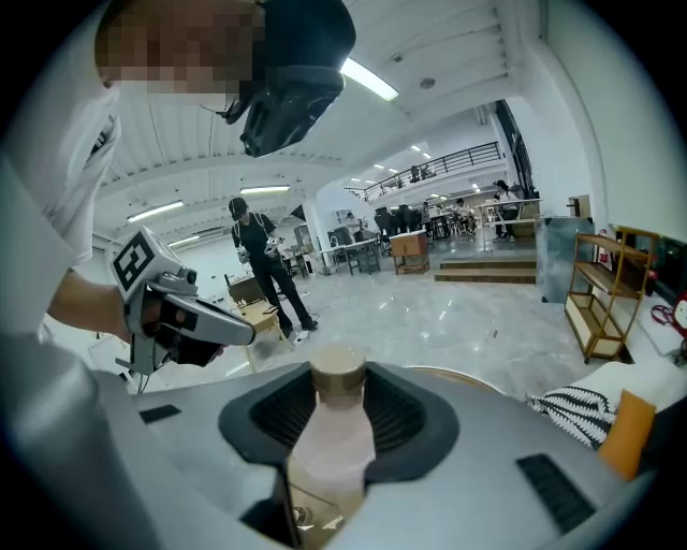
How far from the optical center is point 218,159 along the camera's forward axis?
1836mm

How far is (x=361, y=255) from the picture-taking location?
399.2 centimetres

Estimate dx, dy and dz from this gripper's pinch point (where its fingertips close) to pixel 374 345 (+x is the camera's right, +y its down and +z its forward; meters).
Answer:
(0.282, 0.484, 1.206)

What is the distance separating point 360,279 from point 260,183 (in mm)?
3359

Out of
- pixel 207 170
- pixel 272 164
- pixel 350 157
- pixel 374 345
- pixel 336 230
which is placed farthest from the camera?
pixel 336 230

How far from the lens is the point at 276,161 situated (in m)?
2.485

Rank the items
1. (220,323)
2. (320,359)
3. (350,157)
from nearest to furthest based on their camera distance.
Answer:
1. (320,359)
2. (220,323)
3. (350,157)

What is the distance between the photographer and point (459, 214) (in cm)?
399.8

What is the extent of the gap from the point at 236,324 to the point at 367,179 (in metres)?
5.567

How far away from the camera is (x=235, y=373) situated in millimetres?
1290

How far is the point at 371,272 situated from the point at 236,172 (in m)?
3.674

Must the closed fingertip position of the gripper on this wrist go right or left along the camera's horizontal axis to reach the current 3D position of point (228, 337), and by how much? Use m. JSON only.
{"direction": "left", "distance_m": 0.119}

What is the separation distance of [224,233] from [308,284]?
11.897 ft

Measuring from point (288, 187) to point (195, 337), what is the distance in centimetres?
424.0

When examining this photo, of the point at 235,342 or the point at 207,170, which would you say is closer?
the point at 235,342

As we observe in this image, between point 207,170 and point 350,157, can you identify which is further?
point 350,157

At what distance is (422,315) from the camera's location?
5.037ft

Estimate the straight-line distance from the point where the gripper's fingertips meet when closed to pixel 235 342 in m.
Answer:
0.124

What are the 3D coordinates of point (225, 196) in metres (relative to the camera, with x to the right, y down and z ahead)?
(-2.912, -2.168, 3.295)

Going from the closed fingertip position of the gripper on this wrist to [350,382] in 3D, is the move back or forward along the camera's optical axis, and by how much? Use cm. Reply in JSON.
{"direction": "back", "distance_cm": 1.9}

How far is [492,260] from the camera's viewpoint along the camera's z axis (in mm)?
1847

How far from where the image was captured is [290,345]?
4.939ft

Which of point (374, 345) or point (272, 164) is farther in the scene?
point (272, 164)

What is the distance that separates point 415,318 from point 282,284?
4.874ft

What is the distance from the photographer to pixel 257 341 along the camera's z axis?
1870mm

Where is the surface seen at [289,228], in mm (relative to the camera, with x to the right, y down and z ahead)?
(-1948, -2001, 5712)

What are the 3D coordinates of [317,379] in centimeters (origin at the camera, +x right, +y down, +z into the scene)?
(-1.5, 6.0, 9.0)
